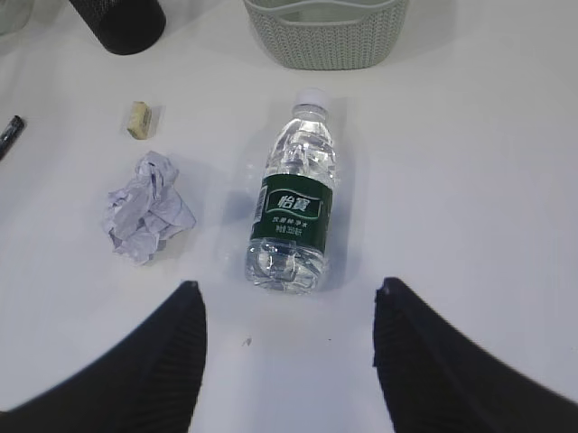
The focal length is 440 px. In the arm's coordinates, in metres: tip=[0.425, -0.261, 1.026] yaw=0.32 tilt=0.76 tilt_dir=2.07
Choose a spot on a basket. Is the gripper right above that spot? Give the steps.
Basket: at (330, 37)
Where the gripper would land: (333, 327)
Offset right in the picture ≈ 0.011 m
Offset up in the picture ≈ 0.243 m
Picture right, in the arm's axes = (cos(yaw), sin(yaw)) = (cos(0.32), sin(0.32)) = (0.949, 0.315)
Picture up, in the arm's axes = (-sin(yaw), cos(yaw)) = (-0.315, 0.949)
Move = offset right × picture right + offset up × picture up = 0.011 × (0.949, 0.315) + 0.243 × (-0.315, 0.949) = (-0.066, 0.234) m
New position = tip + move = (0.425, -0.261) + (-0.066, 0.234) = (0.359, -0.027) m
Length of the move = √((-0.066)² + 0.234²) = 0.243 m
Lined up (within 0.02 m)? 0.243 ≥ 0.02, so no
